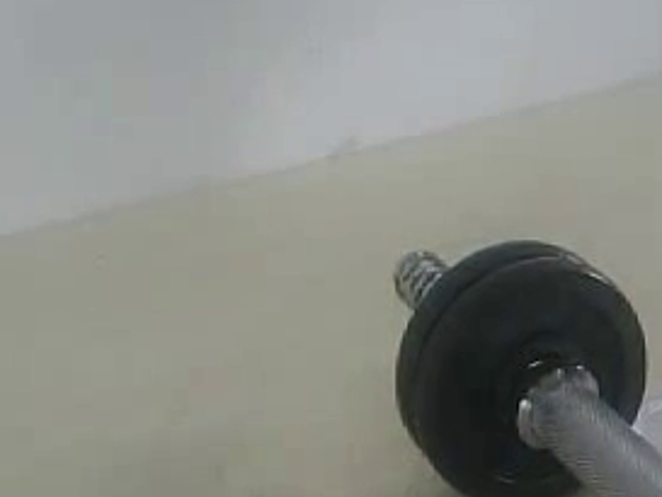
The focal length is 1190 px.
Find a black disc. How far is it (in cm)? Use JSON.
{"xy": [522, 306], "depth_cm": 40.9}
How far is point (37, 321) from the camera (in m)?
0.588
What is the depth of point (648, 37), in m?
0.801
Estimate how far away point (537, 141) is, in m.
0.741
